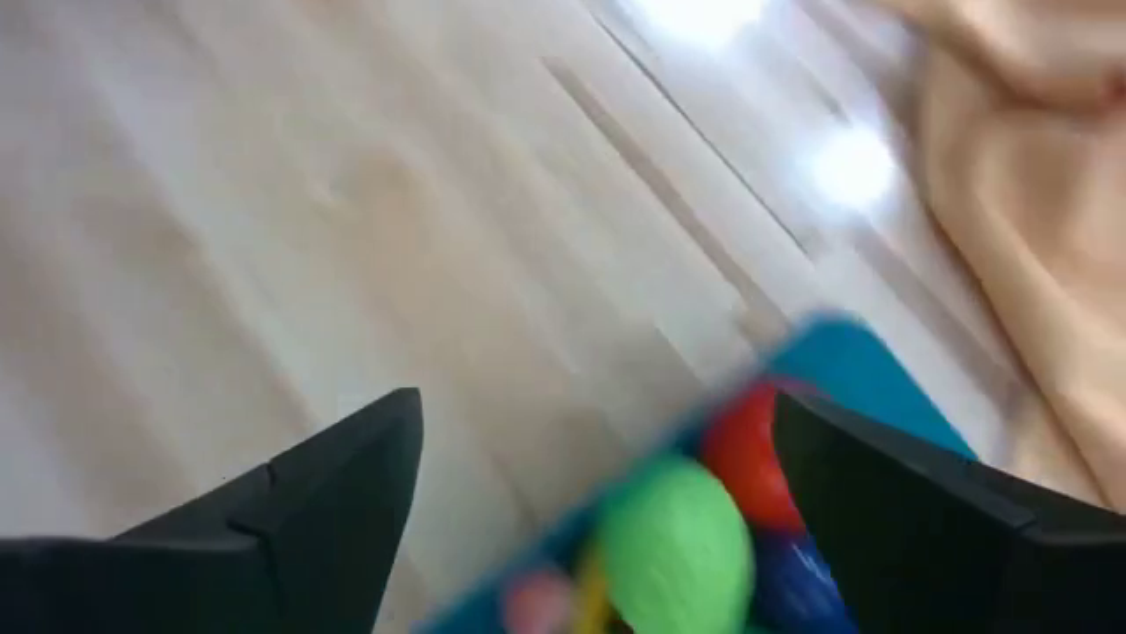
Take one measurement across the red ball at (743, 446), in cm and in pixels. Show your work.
Real size ≈ 4.4 cm
Edges: (735, 399), (757, 524)
Apparent size = √((757 − 735)² + (524 − 399)²) = 127 px
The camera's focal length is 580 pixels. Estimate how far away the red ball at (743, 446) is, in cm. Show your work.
Depth = focal length × real size ÷ apparent size = 580 × 4.4 ÷ 127 = 20.1 cm
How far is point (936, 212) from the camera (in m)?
0.294
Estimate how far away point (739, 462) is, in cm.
19.6
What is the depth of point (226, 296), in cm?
22.2
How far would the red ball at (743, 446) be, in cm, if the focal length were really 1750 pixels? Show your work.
Depth = focal length × real size ÷ apparent size = 1750 × 4.4 ÷ 127 = 60.6 cm
